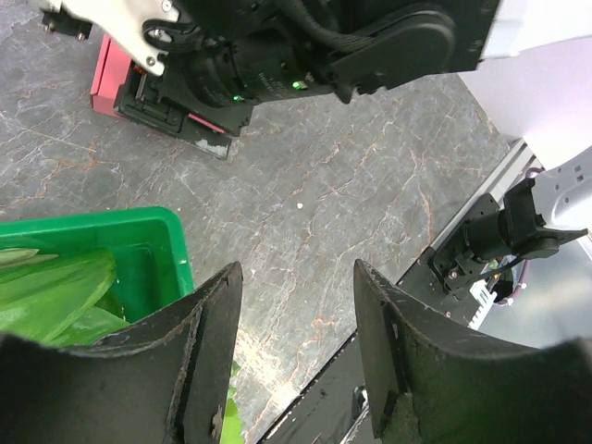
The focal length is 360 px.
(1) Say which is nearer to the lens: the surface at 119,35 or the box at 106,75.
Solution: surface at 119,35
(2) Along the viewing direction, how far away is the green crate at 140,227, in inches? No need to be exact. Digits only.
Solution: 11
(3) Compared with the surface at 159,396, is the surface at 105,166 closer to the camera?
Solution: No
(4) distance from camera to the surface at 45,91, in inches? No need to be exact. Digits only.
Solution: 13
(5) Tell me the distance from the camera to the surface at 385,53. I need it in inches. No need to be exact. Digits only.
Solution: 7
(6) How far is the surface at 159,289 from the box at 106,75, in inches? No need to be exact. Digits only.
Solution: 8
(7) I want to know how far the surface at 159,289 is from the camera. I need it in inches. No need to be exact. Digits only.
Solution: 13
